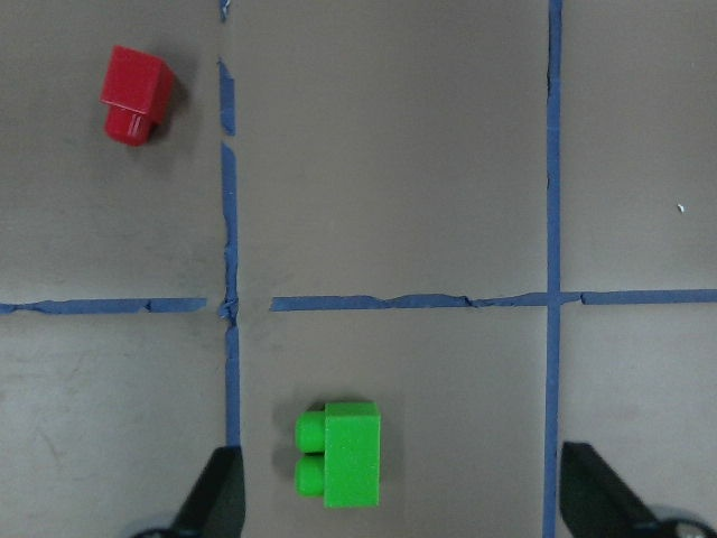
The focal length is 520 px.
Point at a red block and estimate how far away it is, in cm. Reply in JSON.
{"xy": [138, 81], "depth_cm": 32.9}
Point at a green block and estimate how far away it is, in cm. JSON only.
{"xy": [340, 436], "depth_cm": 35.1}
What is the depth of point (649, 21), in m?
0.386
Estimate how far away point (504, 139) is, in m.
0.382
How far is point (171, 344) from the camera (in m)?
0.372
